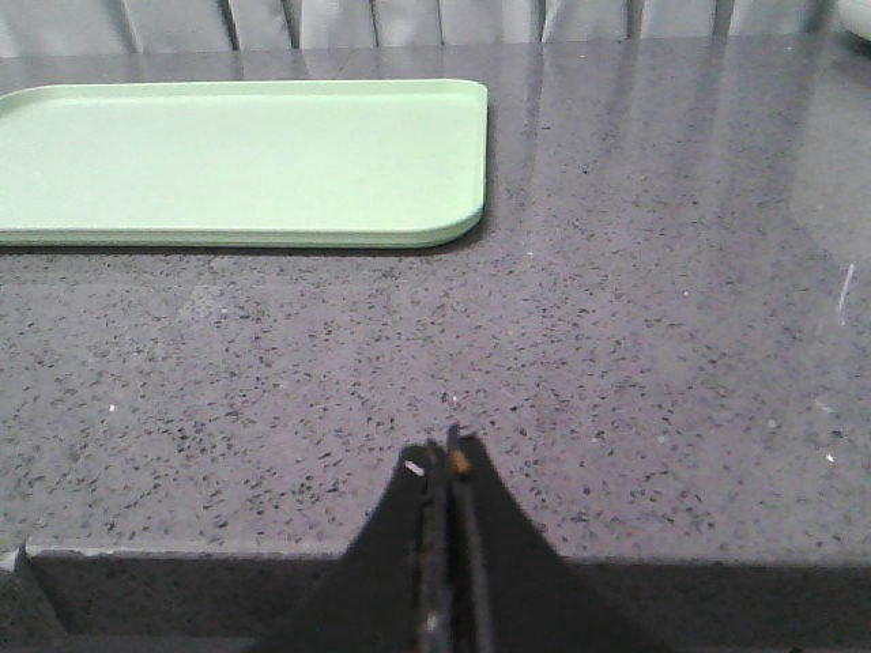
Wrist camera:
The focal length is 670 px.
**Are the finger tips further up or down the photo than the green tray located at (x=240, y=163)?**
Down

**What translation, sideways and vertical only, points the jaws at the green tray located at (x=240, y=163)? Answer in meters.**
Left 0.122 m, then up 0.011 m

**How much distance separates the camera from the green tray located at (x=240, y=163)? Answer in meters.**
0.410 m

